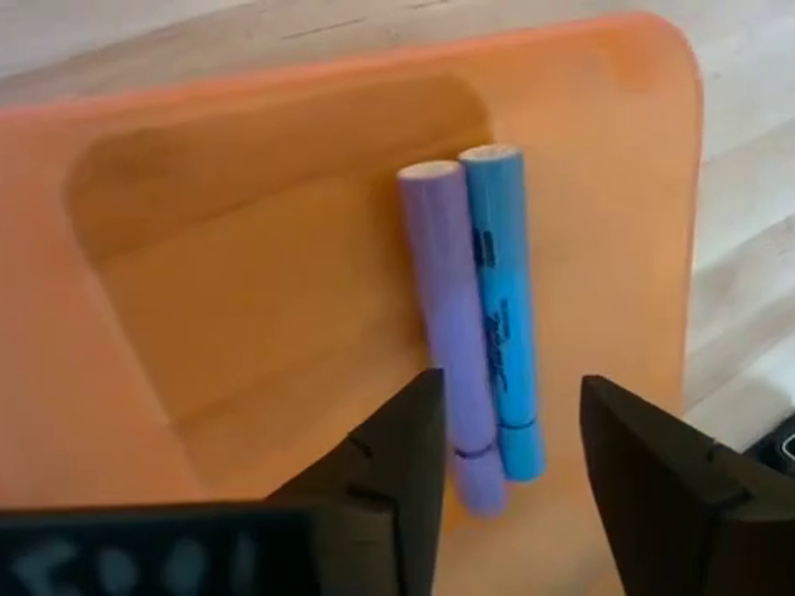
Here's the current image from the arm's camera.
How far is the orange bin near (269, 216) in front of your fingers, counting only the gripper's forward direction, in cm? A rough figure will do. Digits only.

4

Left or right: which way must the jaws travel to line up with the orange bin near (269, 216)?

left

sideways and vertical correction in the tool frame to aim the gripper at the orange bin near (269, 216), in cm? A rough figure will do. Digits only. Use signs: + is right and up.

[-6, 3]

